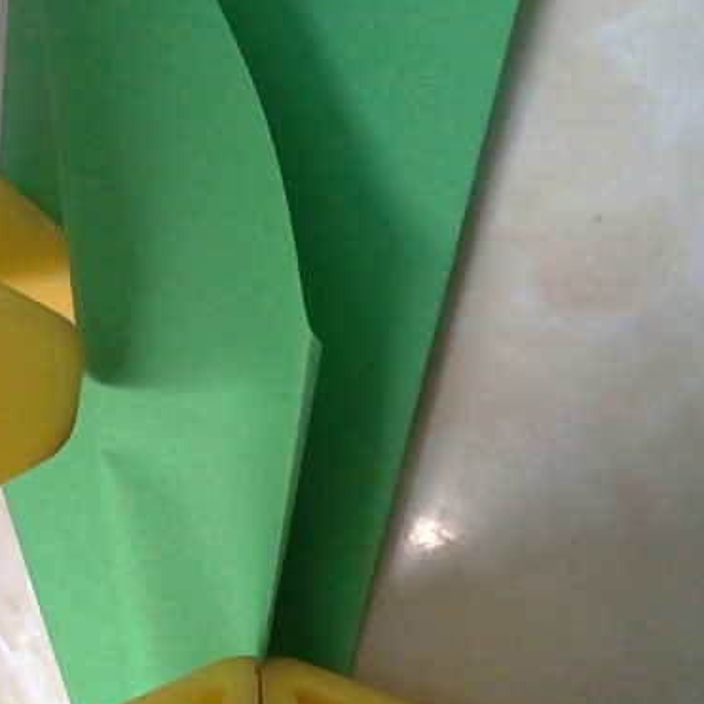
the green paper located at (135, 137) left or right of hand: left
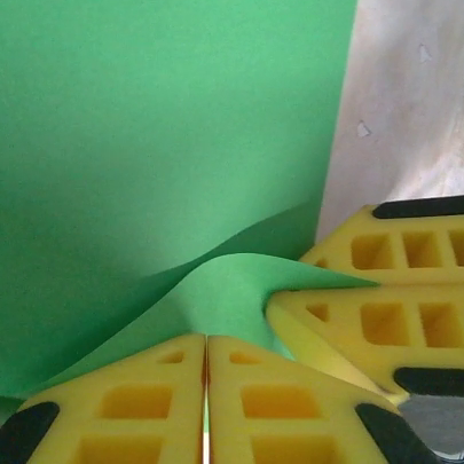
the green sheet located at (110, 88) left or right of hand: left
